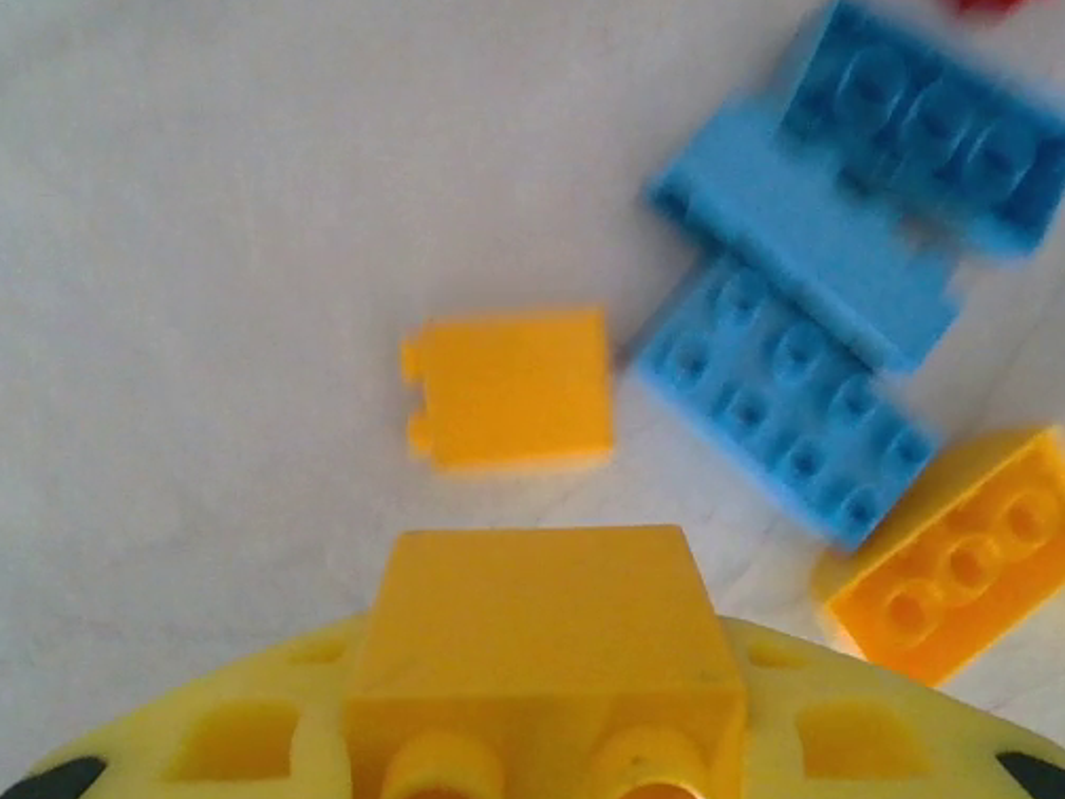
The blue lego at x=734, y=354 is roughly 32 millimeters across.
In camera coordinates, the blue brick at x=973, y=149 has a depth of 173 millimeters.
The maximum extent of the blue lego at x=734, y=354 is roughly 64 millimeters.
